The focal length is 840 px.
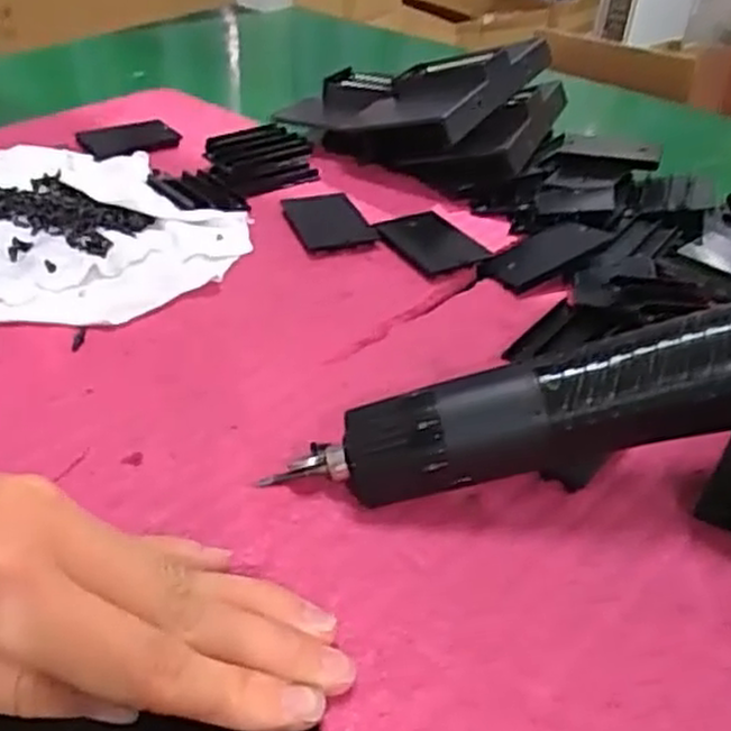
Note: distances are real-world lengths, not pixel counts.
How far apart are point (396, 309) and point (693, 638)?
0.598 ft

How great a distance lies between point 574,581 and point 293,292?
183 millimetres

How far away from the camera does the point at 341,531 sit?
0.870 ft

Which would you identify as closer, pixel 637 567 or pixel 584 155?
pixel 637 567

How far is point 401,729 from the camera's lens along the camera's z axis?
21.1cm

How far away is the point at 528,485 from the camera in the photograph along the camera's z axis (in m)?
0.29

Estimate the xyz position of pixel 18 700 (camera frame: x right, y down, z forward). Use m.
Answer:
(-0.083, 0.080, 0.193)

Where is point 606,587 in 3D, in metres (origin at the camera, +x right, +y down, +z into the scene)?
(0.072, 0.067, 0.253)

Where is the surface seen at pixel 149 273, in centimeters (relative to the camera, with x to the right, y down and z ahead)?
(-9.8, -4.2, 38.1)

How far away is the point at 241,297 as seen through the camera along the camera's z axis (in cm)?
37.4

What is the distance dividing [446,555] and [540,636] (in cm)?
3.7

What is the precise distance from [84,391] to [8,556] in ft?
0.46

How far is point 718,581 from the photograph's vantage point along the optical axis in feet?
0.84

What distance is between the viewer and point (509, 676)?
22.6 centimetres

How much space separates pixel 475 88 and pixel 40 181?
0.798 ft

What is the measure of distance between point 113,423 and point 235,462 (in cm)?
4.9

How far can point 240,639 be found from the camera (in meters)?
0.21

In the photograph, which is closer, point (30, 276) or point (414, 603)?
point (414, 603)

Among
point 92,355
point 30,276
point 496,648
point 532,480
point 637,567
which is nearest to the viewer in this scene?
point 496,648

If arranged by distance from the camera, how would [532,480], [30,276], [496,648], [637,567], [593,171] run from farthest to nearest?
[593,171]
[30,276]
[532,480]
[637,567]
[496,648]

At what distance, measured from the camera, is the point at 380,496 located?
0.895 feet

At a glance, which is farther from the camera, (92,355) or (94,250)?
(94,250)

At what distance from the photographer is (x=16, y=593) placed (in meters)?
0.18
